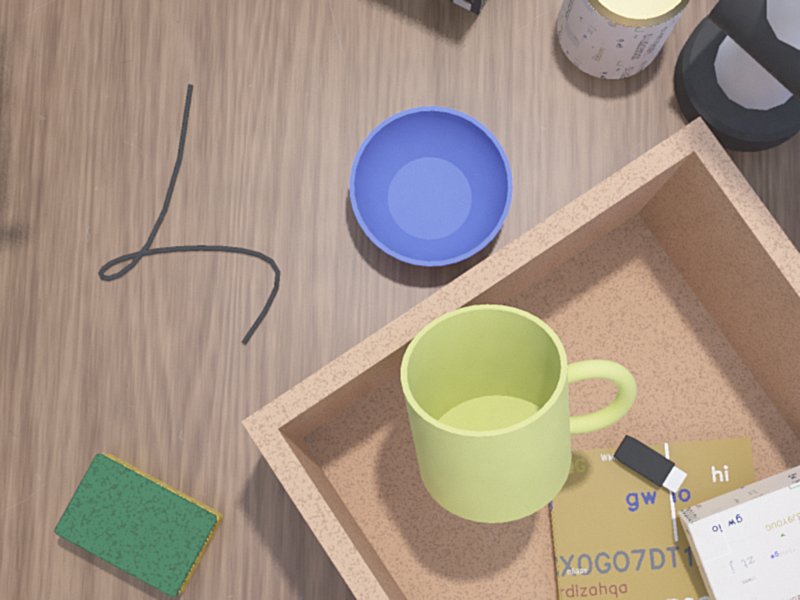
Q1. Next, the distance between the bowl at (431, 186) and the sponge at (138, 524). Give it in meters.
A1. Around 0.294 m

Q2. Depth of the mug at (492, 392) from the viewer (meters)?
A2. Around 0.736 m

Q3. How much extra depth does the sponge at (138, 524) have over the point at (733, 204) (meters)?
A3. Around 0.111 m

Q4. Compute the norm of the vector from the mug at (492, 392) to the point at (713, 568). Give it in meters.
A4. Around 0.181 m

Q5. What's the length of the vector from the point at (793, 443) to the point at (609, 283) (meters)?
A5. Around 0.160 m

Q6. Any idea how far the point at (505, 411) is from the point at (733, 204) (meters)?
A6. Around 0.172 m

